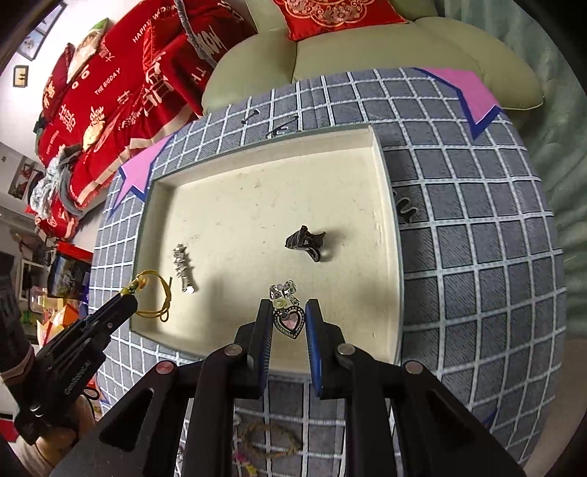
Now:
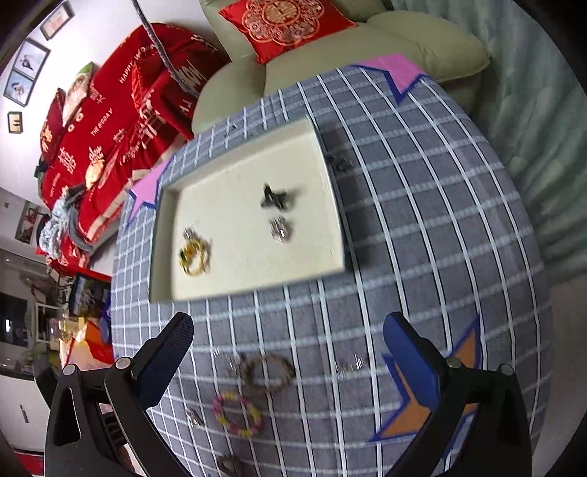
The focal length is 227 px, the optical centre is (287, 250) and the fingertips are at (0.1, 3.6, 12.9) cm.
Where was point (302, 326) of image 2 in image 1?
[319, 407]
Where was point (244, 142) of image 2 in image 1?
[270, 140]
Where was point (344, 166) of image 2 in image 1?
[405, 209]
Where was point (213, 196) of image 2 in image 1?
[219, 205]
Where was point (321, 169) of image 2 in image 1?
[379, 209]
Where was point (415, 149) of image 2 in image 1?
[489, 209]
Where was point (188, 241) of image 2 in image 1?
[177, 263]
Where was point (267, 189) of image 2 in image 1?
[304, 229]
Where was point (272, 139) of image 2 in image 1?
[311, 145]
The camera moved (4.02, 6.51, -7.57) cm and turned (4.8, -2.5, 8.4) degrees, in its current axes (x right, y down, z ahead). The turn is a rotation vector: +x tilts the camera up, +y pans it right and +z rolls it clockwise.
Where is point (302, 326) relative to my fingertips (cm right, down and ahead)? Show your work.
In image 1: (319, 407)
Lens distortion: too large to triangulate
Depth by eye ≈ 22.5 cm
Right of the camera ≈ 1.5 cm
Down from the camera ≈ 7.8 cm
Offset = (right, down, depth) - fingertips = (1.5, 7.8, 22.5) - (0.1, 3.6, 12.9) = (1.4, 4.2, 9.6) cm
Would closing now pinch that exact spot? no
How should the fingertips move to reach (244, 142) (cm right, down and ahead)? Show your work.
In image 1: (270, 140)
Lens distortion: too large to triangulate
Depth by eye ≈ 29.4 cm
Right of the camera ≈ -6.2 cm
Down from the camera ≈ -15.5 cm
Offset = (right, down, depth) - fingertips = (-6.2, -15.5, 29.4) - (0.1, 3.6, 12.9) = (-6.3, -19.1, 16.5) cm
Would closing now pinch that exact spot? no
